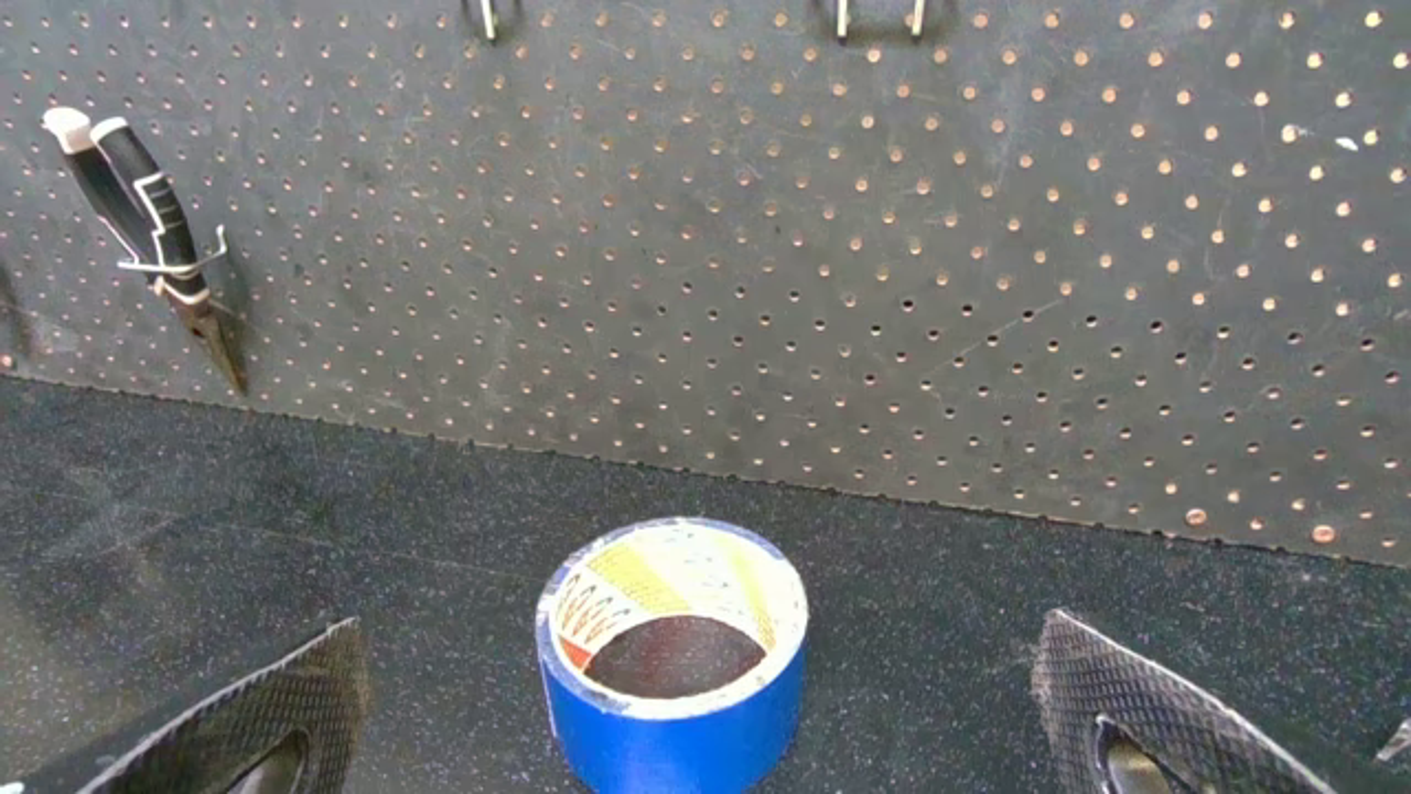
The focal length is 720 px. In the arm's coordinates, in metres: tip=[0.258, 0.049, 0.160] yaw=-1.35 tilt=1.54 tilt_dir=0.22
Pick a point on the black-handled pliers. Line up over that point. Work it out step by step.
Black-handled pliers: pixel (155, 221)
Where the gripper would land: below the image
Error right in the image ≈ -0.280 m
Error up in the image ≈ 0.278 m
Image right, in the arm's axes = (cos(yaw), sin(yaw)) = (cos(-1.35), sin(-1.35)) = (0.219, -0.976)
Image up, in the arm's axes = (-sin(yaw), cos(yaw)) = (0.976, 0.219)
Move = error right × image right + error up × image up = -0.280 × (0.219, -0.976) + 0.278 × (0.976, 0.219) = (0.210, 0.334) m
New position = tip + move = (0.258, 0.049) + (0.210, 0.334) = (0.468, 0.383) m
Distance to move = √(0.210² + 0.334²) = 0.395 m
Already lined up (within 0.02 m)? 0.395 ≥ 0.02, so no
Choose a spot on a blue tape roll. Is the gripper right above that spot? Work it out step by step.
Blue tape roll: pixel (673, 649)
Where the gripper would land: below the image
Error right in the image ≈ -0.015 m
Error up in the image ≈ 0.130 m
Image right, in the arm's axes = (cos(yaw), sin(yaw)) = (cos(-1.35), sin(-1.35)) = (0.219, -0.976)
Image up, in the arm's axes = (-sin(yaw), cos(yaw)) = (0.976, 0.219)
Move = error right × image right + error up × image up = -0.015 × (0.219, -0.976) + 0.130 × (0.976, 0.219) = (0.124, 0.043) m
New position = tip + move = (0.258, 0.049) + (0.124, 0.043) = (0.382, 0.092) m
Distance to move = √(0.124² + 0.043²) = 0.131 m
Lined up (within 0.02 m)? 0.131 ≥ 0.02, so no
